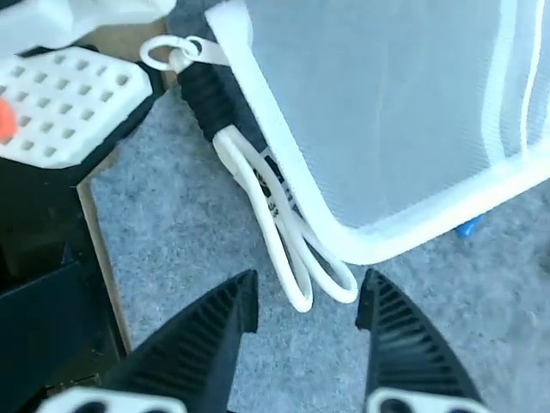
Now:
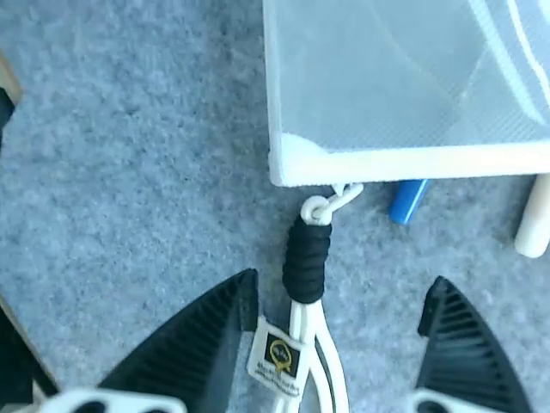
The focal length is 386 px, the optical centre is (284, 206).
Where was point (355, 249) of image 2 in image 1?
[423, 255]
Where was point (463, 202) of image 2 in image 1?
[519, 230]
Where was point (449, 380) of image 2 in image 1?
on the gripper
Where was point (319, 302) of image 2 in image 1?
hidden
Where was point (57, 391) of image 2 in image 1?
[129, 346]
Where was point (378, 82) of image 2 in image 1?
[464, 118]
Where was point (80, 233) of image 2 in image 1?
[193, 201]
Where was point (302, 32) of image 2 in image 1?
[410, 69]
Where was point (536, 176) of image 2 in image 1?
out of view
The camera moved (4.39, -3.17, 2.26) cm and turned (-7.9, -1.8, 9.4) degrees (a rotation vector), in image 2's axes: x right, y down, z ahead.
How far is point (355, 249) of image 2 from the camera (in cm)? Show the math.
Same point in image 1: (423, 255)
Lens distortion: small
With the camera's turn undone = (423, 255) rotated by (7.9, 1.8, -9.4) degrees = (438, 178)
Disparity in x = 438 − 355 = 83 px
Pixels from centre = 438 − 284 = 154 px
Depth = (focal length × move right − pixels from centre × move ahead) ÷ disparity = (386 × 4.39 − 154 × 2.26) ÷ 83 = (1694.54 − 348.04) ÷ 83 = 1346.5 ÷ 83 = 16.2 cm
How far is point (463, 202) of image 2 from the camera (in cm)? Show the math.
Same point in image 1: (519, 230)
Lens distortion: small
With the camera's turn undone = (519, 230) rotated by (7.9, 1.8, -9.4) degrees = (534, 136)
Disparity in x = 534 − 463 = 71 px
Pixels from centre = 534 − 284 = 250 px
Depth = (focal length × move right − pixels from centre × move ahead) ÷ disparity = (386 × 4.39 − 250 × 2.26) ÷ 71 = (1694.54 − 565) ÷ 71 = 1129.54 ÷ 71 = 15.9 cm
